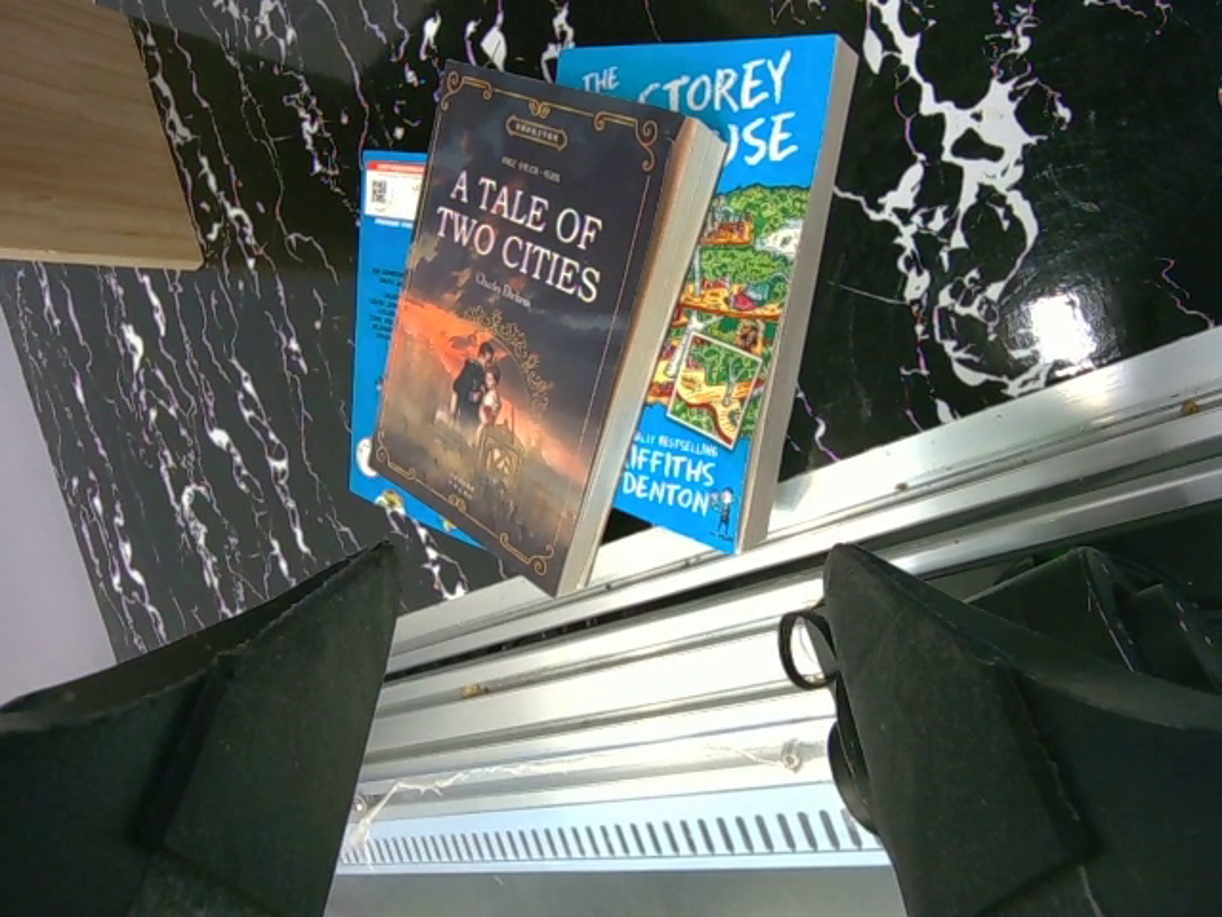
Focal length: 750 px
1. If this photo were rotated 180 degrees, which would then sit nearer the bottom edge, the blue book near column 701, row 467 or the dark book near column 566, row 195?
the dark book
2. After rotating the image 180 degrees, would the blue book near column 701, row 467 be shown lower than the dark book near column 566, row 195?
no
